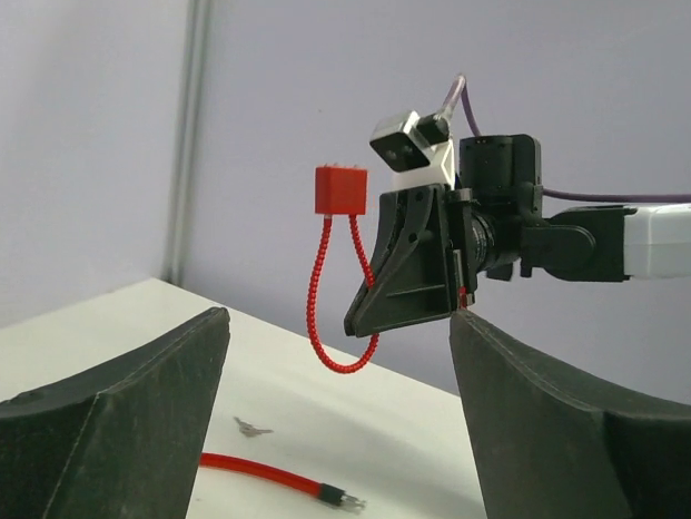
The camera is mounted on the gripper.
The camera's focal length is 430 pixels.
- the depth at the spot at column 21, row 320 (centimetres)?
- 62.5 centimetres
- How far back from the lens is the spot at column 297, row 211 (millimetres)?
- 781 millimetres
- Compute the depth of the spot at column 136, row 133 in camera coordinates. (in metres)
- 0.713 metres
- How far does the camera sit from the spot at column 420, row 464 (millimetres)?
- 519 millimetres
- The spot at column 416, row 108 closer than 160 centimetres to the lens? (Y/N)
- Y
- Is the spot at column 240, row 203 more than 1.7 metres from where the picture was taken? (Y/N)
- N
